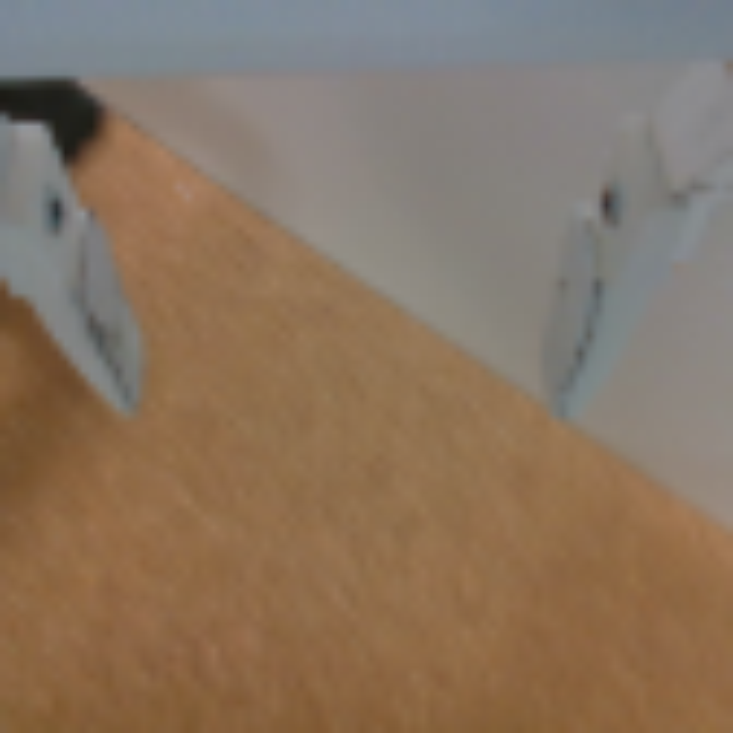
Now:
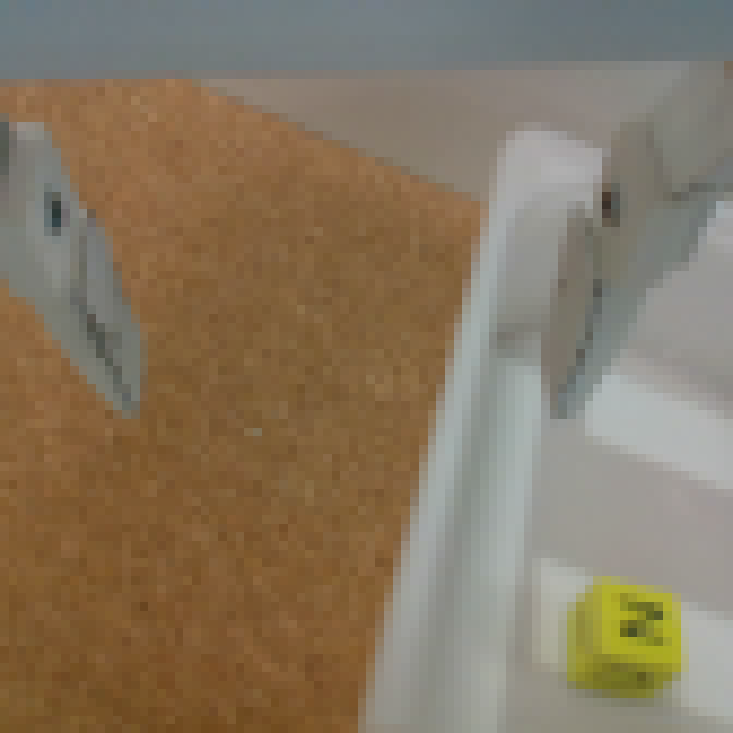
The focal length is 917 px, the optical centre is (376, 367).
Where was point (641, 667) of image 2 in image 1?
out of view
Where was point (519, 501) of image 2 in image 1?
out of view
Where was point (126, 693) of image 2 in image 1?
out of view
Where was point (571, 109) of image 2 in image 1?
out of view
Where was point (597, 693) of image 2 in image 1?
out of view
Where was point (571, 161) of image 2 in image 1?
out of view
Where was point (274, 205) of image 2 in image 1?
[601, 549]
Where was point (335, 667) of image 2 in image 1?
out of view
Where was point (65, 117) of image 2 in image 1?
[434, 436]
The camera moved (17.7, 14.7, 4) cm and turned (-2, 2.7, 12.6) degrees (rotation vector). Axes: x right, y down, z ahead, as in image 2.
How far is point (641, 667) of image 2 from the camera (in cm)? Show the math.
Match in image 1: out of view, so can't triangulate
Depth by eye ≈ 36.6 cm
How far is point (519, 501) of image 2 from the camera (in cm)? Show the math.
Match in image 1: out of view, so can't triangulate
Depth by eye ≈ 43.3 cm
